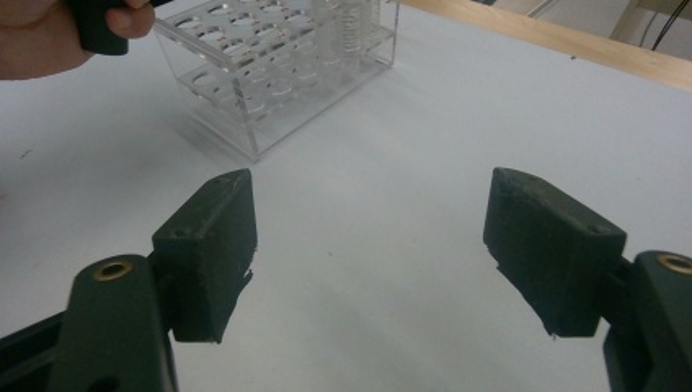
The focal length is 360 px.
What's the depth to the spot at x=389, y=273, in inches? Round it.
About 7 inches
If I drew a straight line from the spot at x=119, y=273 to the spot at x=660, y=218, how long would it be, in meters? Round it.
About 0.26 meters
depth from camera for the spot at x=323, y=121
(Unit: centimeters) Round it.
About 26 centimeters
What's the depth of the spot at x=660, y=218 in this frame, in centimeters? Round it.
About 20 centimeters
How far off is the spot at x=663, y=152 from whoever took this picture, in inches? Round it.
About 9 inches
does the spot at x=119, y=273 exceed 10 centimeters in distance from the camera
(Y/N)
N
